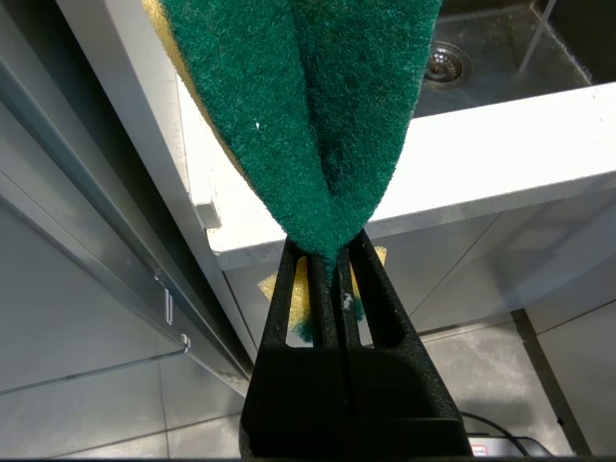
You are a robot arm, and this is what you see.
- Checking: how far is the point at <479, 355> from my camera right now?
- roughly 113.4 cm
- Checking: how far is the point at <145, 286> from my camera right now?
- roughly 33.2 cm
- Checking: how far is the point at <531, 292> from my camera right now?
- roughly 93.7 cm
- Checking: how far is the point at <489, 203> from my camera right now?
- roughly 38.0 cm
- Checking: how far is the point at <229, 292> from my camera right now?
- roughly 43.5 cm
